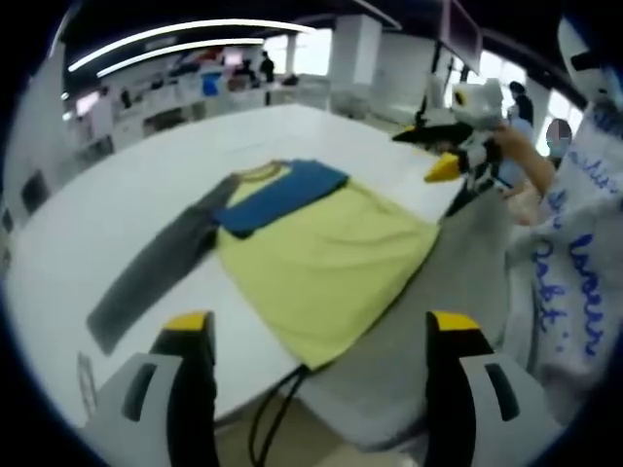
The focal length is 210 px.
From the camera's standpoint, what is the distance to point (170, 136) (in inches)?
27.97

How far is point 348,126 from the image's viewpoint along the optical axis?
907 mm

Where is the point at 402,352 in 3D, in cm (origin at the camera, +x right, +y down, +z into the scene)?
(10.5, 15.7, 21.1)

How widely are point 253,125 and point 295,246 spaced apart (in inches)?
28.41

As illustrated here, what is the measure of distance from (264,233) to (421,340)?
0.293 m

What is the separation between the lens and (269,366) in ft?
0.633

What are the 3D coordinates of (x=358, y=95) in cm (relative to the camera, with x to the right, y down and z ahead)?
(78.9, -263.1, 345.4)

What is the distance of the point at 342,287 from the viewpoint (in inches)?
11.11

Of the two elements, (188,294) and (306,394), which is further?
(188,294)

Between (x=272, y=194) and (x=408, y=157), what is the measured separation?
56.1 centimetres

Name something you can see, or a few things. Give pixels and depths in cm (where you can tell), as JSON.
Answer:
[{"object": "white table", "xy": [116, 205]}, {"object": "grey sleeve", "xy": [156, 263], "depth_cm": 26.2}, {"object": "grey sheet", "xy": [467, 282]}, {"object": "black cable", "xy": [277, 410]}, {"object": "blue sleeve", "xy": [283, 195], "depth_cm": 42.5}]

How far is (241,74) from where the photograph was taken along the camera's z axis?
346.5cm

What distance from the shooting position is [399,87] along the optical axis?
350.3 centimetres

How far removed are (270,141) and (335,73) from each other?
4.396 m

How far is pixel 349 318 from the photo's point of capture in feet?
0.813

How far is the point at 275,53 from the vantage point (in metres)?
3.957

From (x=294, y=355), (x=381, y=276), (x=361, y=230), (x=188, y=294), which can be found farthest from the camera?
(x=361, y=230)

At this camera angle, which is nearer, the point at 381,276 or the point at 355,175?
the point at 381,276
